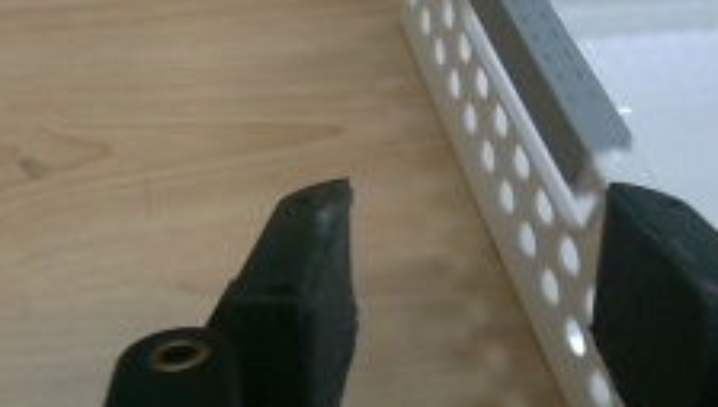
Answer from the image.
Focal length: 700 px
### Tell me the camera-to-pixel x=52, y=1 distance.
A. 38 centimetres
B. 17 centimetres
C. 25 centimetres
C. 25 centimetres

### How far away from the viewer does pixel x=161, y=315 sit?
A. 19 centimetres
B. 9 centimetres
A. 19 centimetres

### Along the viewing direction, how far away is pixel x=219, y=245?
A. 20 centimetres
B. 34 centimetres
A. 20 centimetres

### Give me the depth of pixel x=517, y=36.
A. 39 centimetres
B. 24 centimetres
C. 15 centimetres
C. 15 centimetres

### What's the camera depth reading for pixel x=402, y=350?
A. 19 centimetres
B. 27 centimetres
A. 19 centimetres

